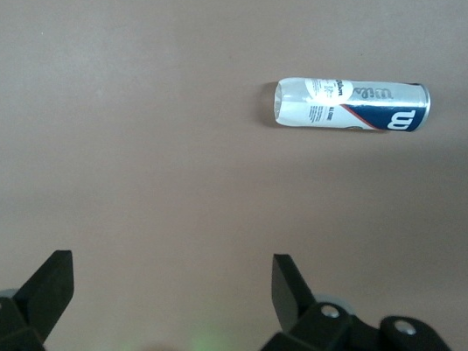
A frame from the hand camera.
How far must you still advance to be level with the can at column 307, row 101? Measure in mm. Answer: About 339 millimetres.
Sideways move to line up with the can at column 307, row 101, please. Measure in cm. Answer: Maybe 17.4 centimetres to the right.
